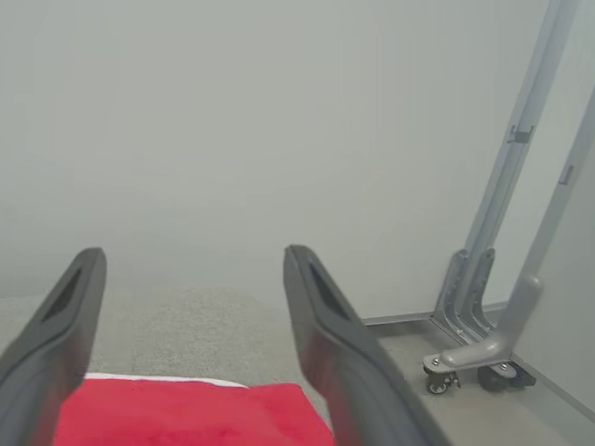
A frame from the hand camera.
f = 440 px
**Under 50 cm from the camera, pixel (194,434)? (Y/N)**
Y.

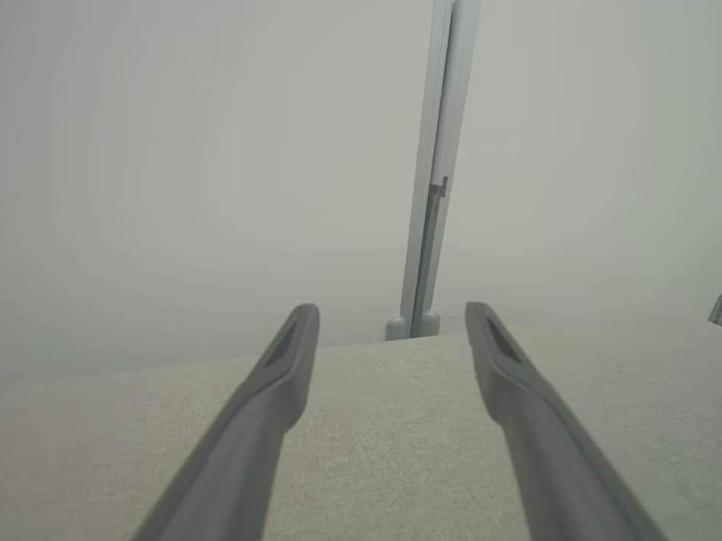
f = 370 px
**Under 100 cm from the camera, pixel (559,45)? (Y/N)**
Y.

